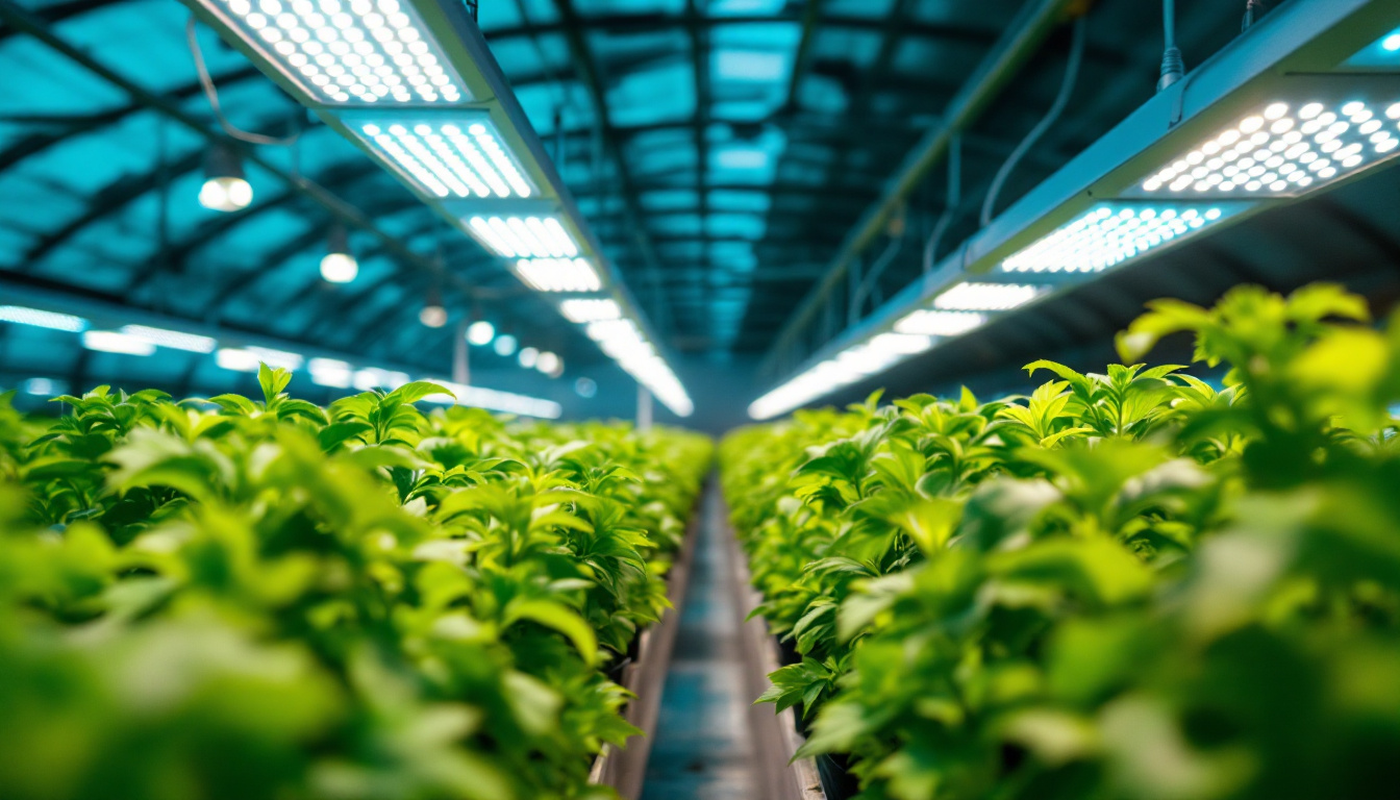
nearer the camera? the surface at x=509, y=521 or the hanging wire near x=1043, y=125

surface at x=509, y=521

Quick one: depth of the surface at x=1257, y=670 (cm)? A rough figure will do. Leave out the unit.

47

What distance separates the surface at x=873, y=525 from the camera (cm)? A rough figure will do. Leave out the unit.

77

